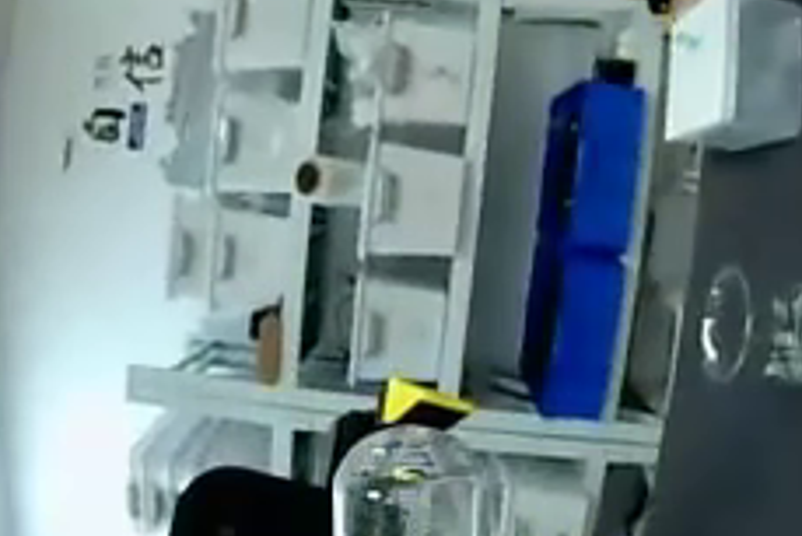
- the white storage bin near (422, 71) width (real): 24.1 cm
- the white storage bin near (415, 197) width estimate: 23.4 cm
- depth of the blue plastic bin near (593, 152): 168.9 cm
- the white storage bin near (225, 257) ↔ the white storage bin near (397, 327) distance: 50.0 cm
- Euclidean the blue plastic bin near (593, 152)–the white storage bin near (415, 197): 43.9 cm
